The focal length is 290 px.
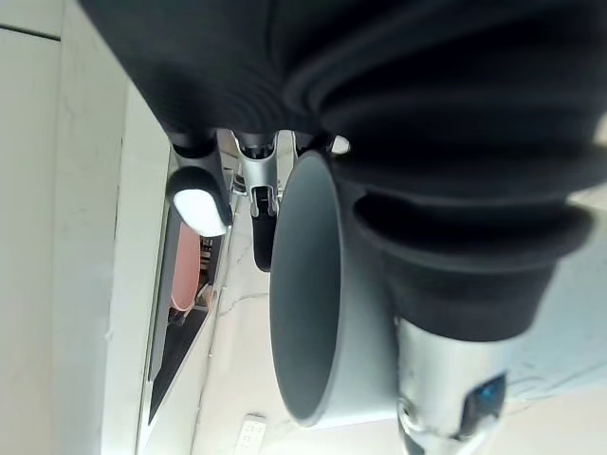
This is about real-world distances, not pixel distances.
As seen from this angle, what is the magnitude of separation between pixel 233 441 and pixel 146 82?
1097 mm

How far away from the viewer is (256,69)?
0.064m

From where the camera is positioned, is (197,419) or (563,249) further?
(197,419)

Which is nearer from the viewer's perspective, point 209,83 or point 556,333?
point 209,83

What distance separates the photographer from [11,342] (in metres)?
0.146

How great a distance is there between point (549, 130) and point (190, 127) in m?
0.093

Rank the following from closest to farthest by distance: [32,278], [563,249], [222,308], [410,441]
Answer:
[563,249] → [410,441] → [32,278] → [222,308]

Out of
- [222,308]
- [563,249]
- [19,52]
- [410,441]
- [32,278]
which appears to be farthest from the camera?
[222,308]

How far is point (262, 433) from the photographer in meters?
0.900

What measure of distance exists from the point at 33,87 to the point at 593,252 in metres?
0.210

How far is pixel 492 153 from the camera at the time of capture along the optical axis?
5.0 cm

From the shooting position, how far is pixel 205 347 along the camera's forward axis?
31.70 inches

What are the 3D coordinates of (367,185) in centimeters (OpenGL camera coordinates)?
(1.2, 1.1, -6.2)

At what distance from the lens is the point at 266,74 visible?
6.5 cm

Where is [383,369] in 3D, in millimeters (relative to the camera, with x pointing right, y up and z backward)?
(22, -42, -90)

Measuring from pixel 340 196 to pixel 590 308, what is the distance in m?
0.090

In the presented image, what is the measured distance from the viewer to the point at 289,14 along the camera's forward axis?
0.050m

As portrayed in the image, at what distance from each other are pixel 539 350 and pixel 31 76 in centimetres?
21.3

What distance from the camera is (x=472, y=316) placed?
60mm

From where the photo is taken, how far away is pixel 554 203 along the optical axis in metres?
0.054

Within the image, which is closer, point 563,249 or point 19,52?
point 563,249

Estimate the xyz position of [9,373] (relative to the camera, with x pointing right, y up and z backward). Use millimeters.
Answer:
(-163, -74, -150)

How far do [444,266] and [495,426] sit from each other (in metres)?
0.061
